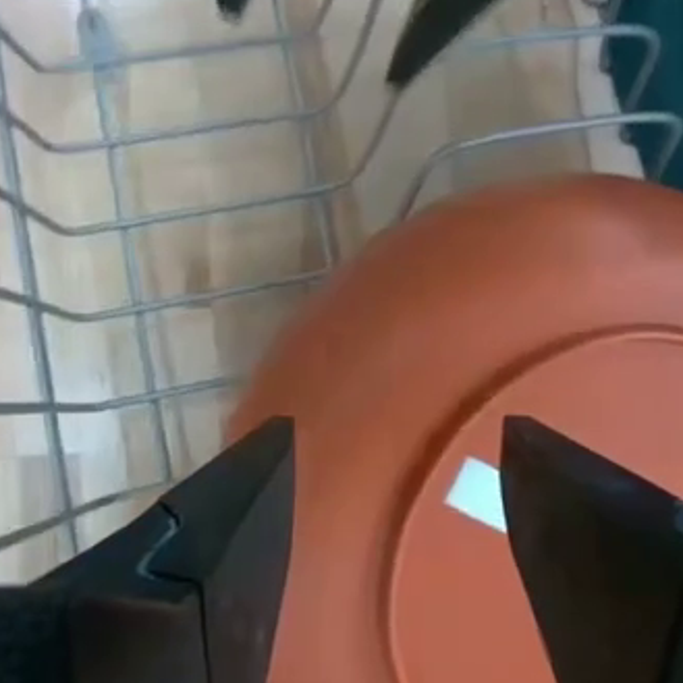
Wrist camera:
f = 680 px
To set a cup down as far from the silver rack seen at (102, 59) as possible, which side of the image should it go on, right or left?
right
Would lifting the orange plate seen at (574, 299) straight up in the picture leave it on the left side of the image?
no
